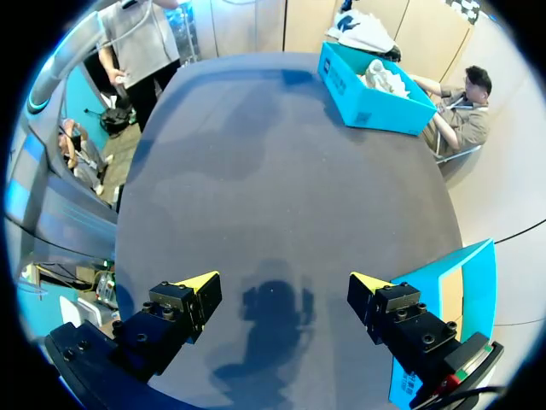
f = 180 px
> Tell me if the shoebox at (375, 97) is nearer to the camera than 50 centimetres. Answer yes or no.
Yes
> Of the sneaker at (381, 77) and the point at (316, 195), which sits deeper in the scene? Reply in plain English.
The sneaker at (381, 77) lies farther out.
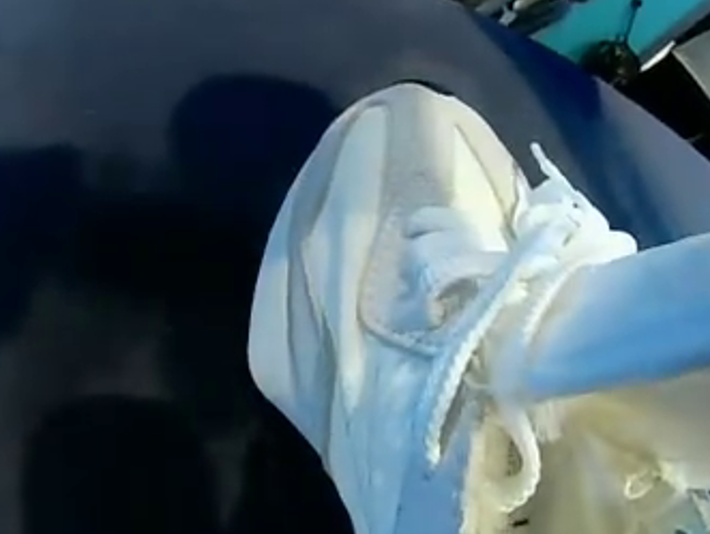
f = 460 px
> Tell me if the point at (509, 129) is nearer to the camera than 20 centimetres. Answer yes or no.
No
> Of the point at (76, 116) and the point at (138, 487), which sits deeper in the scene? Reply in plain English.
The point at (76, 116) lies farther out.
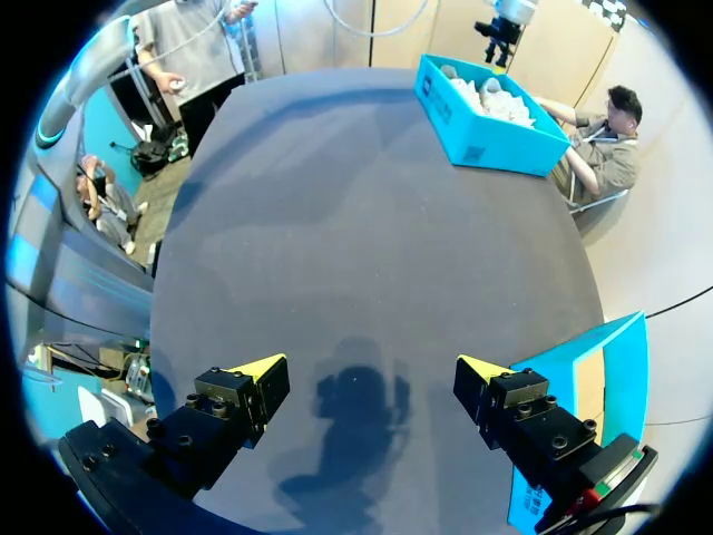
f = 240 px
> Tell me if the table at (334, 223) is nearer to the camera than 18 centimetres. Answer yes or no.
No
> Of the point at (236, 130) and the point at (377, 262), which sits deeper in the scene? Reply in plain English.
The point at (236, 130) lies farther out.
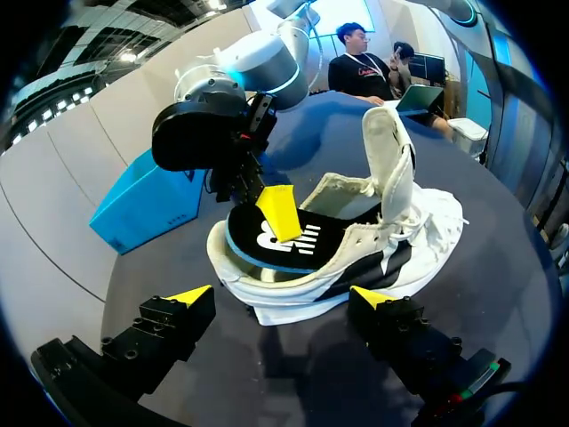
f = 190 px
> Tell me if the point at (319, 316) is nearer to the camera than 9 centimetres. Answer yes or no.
No
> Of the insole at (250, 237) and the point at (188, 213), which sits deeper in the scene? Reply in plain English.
The point at (188, 213) lies farther out.
